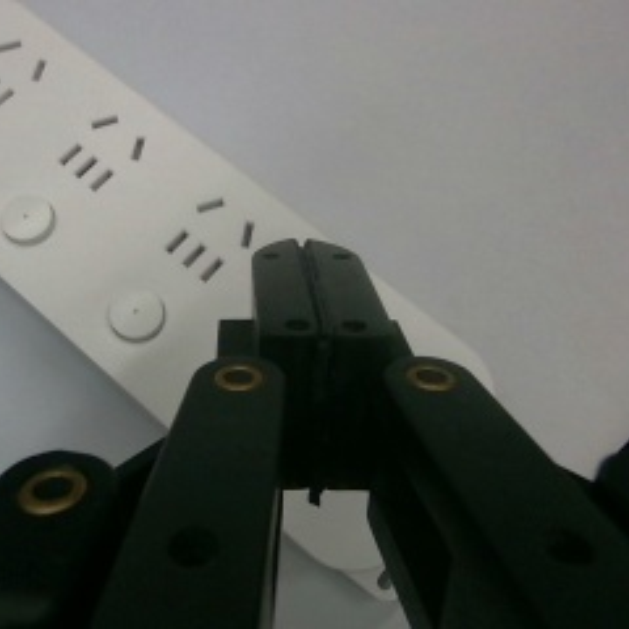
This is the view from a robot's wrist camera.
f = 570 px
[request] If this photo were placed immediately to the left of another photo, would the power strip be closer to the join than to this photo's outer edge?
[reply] no
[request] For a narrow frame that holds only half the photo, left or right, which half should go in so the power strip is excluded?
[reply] right
